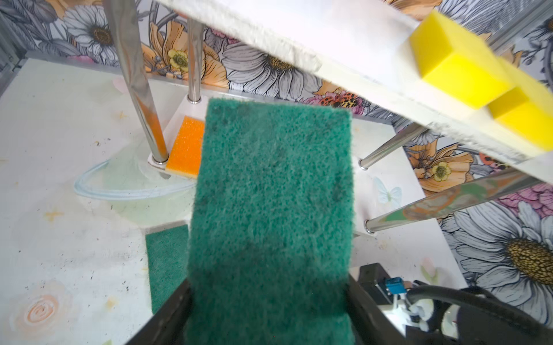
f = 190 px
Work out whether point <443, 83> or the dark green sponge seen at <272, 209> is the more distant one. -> point <443, 83>
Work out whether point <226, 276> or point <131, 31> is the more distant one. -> point <131, 31>
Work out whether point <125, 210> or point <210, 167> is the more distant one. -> point <125, 210>
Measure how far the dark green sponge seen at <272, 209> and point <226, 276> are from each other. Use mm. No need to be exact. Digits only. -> 31
